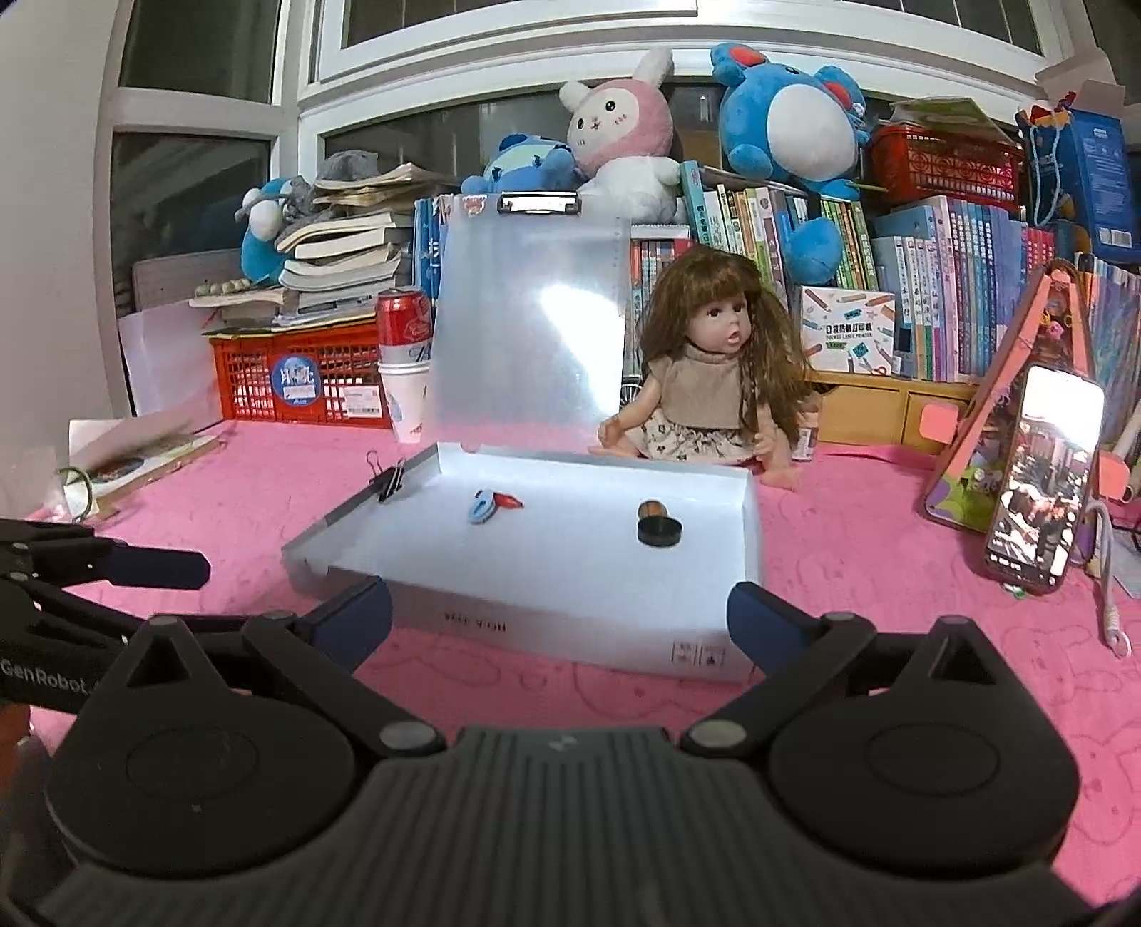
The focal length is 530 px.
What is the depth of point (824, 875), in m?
0.033
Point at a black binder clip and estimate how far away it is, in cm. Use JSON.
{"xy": [389, 482], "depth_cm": 44.0}
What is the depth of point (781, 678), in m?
0.068
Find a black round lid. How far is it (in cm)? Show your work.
Pixel: (660, 532)
Edges: (637, 531), (682, 531)
Apparent span = 682 − 637 = 45 px
Actual span ≈ 3.3 cm
Distance = focal length × actual span ÷ apparent span = 530 × 3.3 ÷ 45 = 38.9 cm
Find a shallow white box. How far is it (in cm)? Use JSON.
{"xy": [735, 550], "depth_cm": 38.0}
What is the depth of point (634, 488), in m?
0.470
